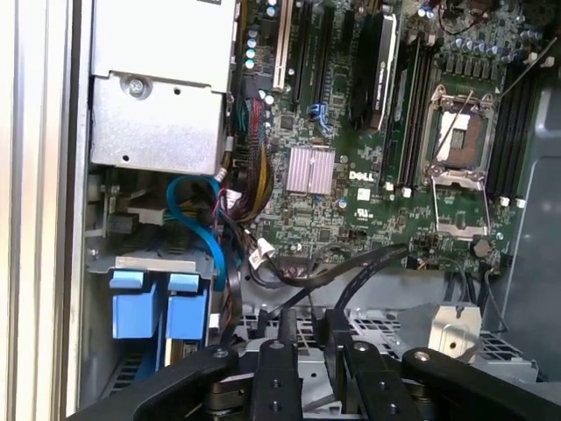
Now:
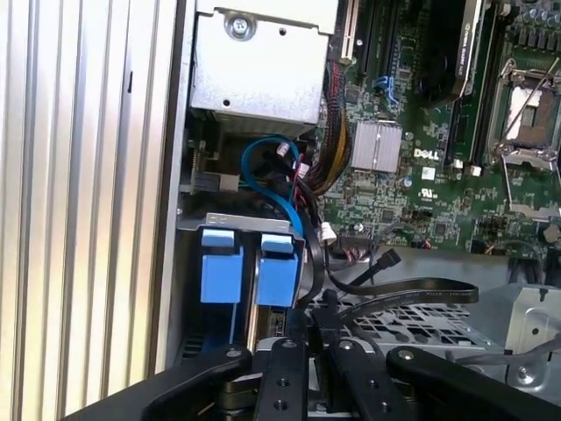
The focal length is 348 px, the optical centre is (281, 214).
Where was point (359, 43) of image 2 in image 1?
[291, 72]
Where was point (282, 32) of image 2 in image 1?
[177, 92]
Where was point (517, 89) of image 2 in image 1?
[446, 113]
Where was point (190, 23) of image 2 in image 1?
[85, 85]
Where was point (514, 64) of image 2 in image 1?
[444, 90]
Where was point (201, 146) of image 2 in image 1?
[113, 190]
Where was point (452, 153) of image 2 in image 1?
[385, 176]
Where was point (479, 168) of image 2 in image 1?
[409, 190]
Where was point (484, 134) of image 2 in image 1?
[415, 157]
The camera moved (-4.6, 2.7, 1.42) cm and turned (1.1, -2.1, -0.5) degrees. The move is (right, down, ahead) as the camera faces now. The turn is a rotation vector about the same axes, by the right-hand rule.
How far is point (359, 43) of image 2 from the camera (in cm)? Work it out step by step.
Same point in image 1: (291, 72)
Lens distortion: small
Without the rotation = (291, 72) rotated by (-1.1, 2.1, 0.5) degrees = (305, 80)
Parallax in x = 305 − 359 = -54 px
Pixels from centre = 305 − 281 = 24 px
Depth = (focal length × move right − pixels from centre × move ahead) / parallax = (348 × (-4.6) − 24 × 1.42) / (-54) = (-1600.8 − 34.08) / (-54) = -1634.88 / (-54) = 30.3 cm
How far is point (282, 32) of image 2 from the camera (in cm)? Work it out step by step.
Same point in image 1: (177, 92)
Lens distortion: small
Without the rotation = (177, 92) rotated by (-1.1, 2.1, 0.5) degrees = (192, 100)
Parallax in x = 192 − 282 = -90 px
Pixels from centre = 192 − 281 = -89 px
Depth = (focal length × move right − pixels from centre × move ahead) / parallax = (348 × (-4.6) − (-89) × 1.42) / (-90) = (-1600.8 − (-126.38)) / (-90) = -1474.42 / (-90) = 16.4 cm
